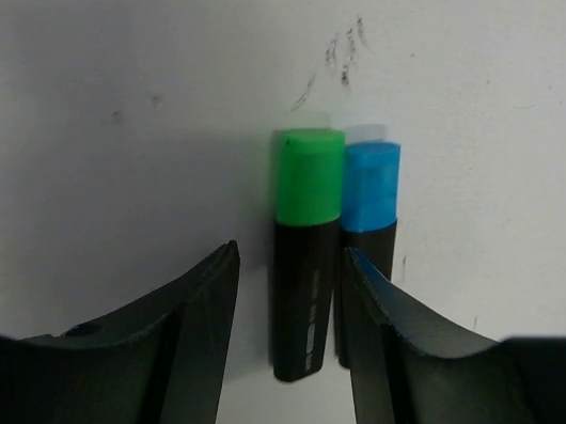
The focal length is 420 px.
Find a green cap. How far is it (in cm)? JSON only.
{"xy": [313, 153], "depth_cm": 14.5}
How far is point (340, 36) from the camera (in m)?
0.15
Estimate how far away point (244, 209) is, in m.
0.16
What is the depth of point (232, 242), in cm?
14.8
